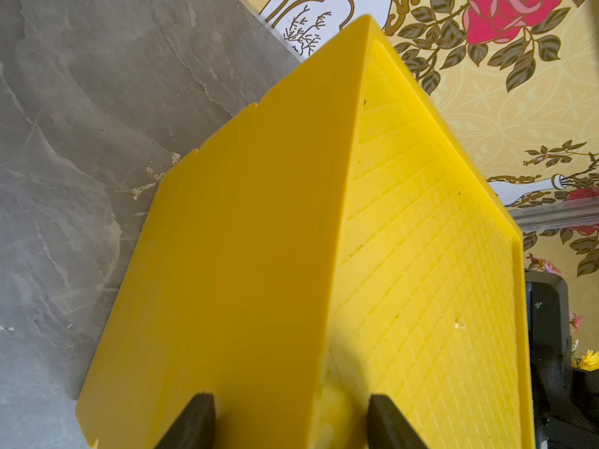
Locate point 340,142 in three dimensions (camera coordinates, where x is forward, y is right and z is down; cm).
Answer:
(10.6, 1.3, -2.5)

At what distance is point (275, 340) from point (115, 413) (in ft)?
0.42

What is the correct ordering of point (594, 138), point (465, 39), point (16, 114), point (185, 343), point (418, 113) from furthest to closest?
point (594, 138) > point (465, 39) > point (16, 114) > point (418, 113) > point (185, 343)

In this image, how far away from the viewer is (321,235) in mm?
95

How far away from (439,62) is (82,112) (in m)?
0.44

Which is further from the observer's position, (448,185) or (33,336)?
(33,336)

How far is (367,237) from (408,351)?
0.143 feet

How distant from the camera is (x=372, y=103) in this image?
0.412 ft

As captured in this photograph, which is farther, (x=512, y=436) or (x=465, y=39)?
(x=465, y=39)

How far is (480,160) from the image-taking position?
0.62m

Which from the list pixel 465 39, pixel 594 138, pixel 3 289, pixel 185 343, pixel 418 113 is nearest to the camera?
pixel 185 343

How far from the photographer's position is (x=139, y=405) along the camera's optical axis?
13.9cm

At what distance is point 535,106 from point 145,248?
569 millimetres

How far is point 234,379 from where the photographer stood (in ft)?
0.32

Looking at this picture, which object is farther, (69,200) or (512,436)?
(69,200)

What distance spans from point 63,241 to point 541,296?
1.153 feet

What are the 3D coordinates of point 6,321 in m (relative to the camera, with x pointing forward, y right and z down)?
(0.191, -0.192, 0.059)

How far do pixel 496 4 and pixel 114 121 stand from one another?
1.408 ft

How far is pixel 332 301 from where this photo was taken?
0.08 metres

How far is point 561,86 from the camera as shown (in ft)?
1.50

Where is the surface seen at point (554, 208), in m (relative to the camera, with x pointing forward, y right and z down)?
(0.717, 0.559, -0.032)

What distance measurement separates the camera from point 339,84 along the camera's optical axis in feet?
0.39

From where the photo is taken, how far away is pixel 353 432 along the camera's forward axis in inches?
3.41
